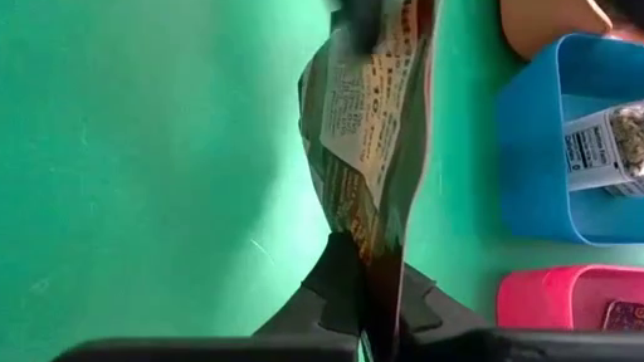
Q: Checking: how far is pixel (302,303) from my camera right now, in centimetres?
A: 6.7 centimetres.
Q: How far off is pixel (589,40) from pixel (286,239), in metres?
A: 0.220 metres.
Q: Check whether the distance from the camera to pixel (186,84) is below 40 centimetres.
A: Yes.
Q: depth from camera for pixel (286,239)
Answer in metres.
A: 0.246 metres.
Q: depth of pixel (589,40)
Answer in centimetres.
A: 24.8 centimetres.
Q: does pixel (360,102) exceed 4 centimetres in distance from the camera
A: Yes.
